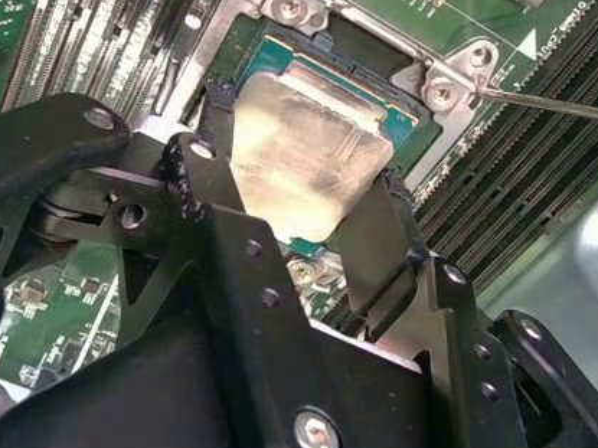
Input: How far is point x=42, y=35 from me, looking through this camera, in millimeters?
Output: I'd estimate 137 millimeters.
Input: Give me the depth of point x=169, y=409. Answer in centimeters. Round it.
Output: Roughly 6 centimeters.
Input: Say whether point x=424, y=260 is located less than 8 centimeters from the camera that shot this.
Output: no
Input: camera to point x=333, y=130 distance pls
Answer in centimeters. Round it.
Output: 14 centimeters.
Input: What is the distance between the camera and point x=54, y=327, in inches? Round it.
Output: It's 8 inches away.
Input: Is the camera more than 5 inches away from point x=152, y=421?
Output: no
